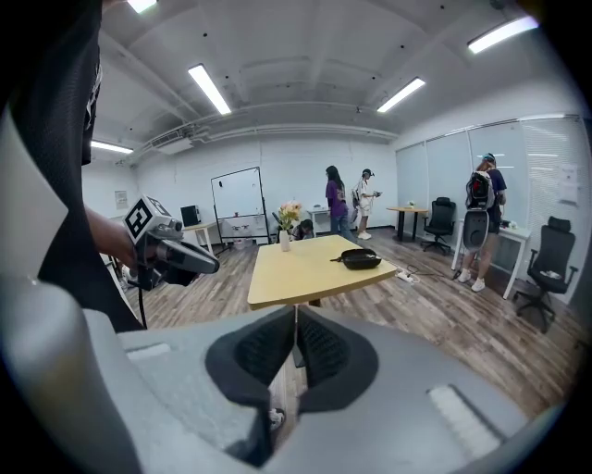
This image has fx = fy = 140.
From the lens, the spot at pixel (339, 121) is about 3.127 m away.
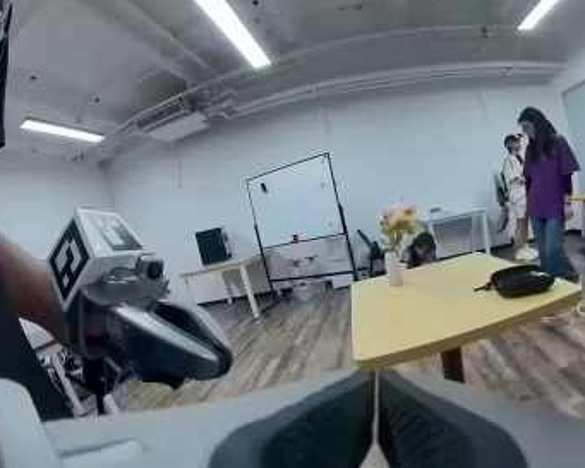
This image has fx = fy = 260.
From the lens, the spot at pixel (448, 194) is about 3.356 m away.
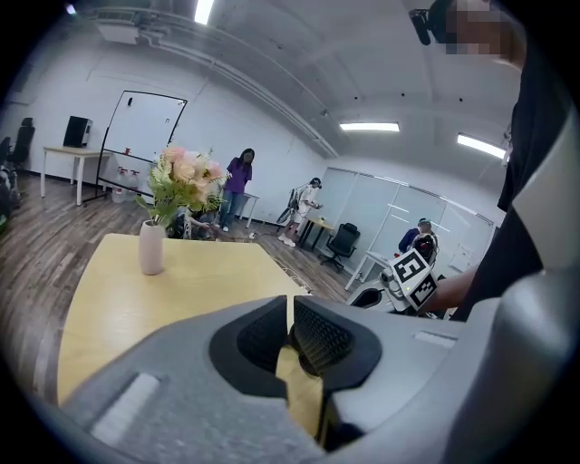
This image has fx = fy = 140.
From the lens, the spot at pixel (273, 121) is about 2.883 m away.
